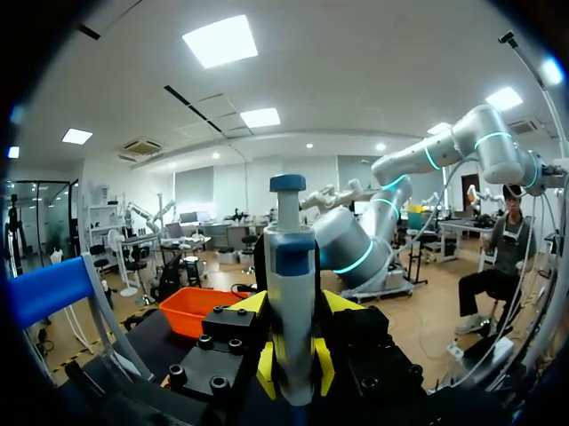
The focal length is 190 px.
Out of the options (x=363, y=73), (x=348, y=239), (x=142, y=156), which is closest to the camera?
(x=348, y=239)

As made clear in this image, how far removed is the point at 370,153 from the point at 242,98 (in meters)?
3.964

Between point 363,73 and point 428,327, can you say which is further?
point 363,73

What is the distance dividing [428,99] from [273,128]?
9.371 ft

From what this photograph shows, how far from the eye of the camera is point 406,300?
1.724 metres

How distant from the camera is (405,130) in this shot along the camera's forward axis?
10.375 feet

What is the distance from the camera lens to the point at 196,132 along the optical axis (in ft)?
9.732

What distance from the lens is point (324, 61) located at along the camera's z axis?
1.445 m

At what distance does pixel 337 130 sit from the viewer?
3.458 meters

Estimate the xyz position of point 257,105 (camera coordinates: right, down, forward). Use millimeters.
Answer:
(-539, -1744, 2385)

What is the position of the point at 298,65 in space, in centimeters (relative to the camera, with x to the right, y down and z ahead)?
(5.0, -170.4, 152.0)

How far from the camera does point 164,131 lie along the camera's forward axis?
254.6 cm

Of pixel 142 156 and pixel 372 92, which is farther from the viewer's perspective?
pixel 142 156

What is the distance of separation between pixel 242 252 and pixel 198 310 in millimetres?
2754

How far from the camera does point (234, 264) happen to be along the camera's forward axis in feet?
11.572

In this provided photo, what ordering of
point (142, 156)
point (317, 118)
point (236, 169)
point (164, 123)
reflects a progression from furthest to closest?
point (236, 169), point (142, 156), point (317, 118), point (164, 123)

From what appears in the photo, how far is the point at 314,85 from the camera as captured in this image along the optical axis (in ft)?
6.375

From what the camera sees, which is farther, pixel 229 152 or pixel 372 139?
pixel 229 152

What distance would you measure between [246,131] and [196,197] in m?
3.080

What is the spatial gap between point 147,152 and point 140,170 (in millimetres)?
1472

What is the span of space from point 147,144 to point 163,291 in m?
3.532

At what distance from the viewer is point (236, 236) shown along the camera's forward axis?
13.092 feet

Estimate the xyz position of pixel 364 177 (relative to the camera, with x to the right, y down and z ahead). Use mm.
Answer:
(2023, -1299, 5067)
